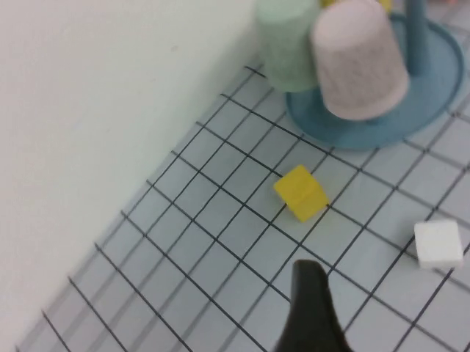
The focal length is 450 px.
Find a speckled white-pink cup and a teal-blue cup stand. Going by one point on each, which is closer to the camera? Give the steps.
Speckled white-pink cup: pixel (358, 61), depth ≈ 37.4 cm
Teal-blue cup stand: pixel (433, 88), depth ≈ 48.7 cm
Compare the depths: 37.4 < 48.7
Closer to the camera: speckled white-pink cup
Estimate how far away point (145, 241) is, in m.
0.576
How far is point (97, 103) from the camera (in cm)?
51.6
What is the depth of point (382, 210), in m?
0.452
